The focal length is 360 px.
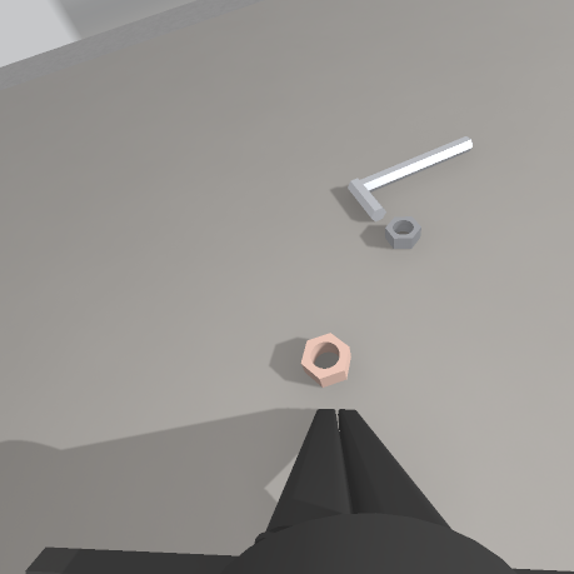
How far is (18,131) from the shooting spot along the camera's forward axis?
0.401 metres

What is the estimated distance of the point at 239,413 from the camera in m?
0.161

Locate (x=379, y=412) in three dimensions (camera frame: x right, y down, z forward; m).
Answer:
(0.038, 0.052, 0.147)

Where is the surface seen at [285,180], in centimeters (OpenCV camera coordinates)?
(-0.1, -7.3, 25.2)

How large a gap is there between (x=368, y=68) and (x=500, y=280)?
0.243m

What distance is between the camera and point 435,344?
159 millimetres

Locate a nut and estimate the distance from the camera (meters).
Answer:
[323, 348], 0.165 meters

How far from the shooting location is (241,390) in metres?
0.167

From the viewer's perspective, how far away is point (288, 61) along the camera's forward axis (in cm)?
36.3

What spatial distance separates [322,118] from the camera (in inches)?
11.39

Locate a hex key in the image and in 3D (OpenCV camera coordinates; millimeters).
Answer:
(403,173), at (71, -69, 222)

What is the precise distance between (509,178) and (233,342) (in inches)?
7.16

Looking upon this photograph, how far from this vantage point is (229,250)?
0.733ft

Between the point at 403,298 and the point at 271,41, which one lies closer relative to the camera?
the point at 403,298

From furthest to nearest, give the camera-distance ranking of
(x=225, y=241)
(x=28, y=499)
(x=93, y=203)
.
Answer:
(x=93, y=203), (x=225, y=241), (x=28, y=499)

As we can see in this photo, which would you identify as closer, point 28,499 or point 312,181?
point 28,499

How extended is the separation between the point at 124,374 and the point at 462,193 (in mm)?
210

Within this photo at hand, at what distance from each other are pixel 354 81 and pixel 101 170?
0.226 meters

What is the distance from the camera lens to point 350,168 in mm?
245
